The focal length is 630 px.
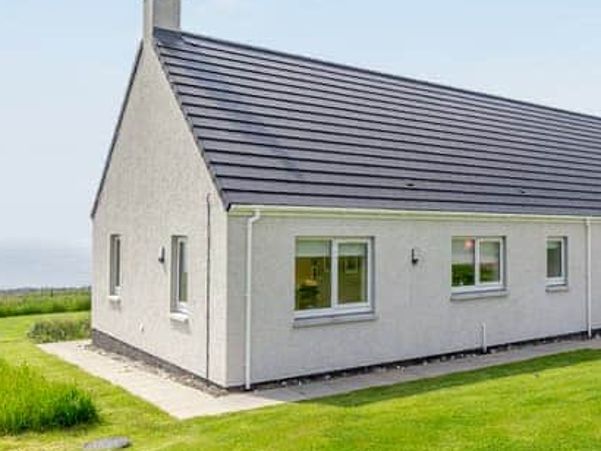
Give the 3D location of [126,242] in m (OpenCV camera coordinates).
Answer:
(-4.24, 0.41, 16.63)

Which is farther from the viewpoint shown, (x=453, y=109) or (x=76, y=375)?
(x=453, y=109)

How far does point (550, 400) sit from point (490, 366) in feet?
12.0

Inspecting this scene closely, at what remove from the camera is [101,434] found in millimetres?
9685

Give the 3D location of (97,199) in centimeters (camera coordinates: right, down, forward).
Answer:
(-570, -76, 1922)

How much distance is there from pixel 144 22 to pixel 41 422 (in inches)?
372

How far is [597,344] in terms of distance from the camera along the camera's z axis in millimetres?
15424

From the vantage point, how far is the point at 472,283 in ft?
48.6

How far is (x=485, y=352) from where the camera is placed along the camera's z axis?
48.2 ft

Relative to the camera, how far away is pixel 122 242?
669 inches

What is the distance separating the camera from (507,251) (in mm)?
15249

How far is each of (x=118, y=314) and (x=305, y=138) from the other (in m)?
6.90

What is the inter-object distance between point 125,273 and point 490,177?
9656 millimetres

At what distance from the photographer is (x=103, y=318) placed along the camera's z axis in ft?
58.9

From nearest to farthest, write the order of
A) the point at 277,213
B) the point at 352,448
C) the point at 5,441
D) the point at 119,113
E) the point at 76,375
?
1. the point at 352,448
2. the point at 5,441
3. the point at 277,213
4. the point at 76,375
5. the point at 119,113

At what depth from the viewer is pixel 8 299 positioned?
3080 cm

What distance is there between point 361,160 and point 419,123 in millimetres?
3536

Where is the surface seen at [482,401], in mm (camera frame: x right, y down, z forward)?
(2936, 2827, 9739)

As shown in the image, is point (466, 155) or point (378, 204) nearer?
point (378, 204)

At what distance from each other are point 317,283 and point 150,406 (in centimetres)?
377

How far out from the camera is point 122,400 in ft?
38.3

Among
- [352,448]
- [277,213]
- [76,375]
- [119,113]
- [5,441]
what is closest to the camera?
[352,448]

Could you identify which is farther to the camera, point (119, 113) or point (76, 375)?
point (119, 113)
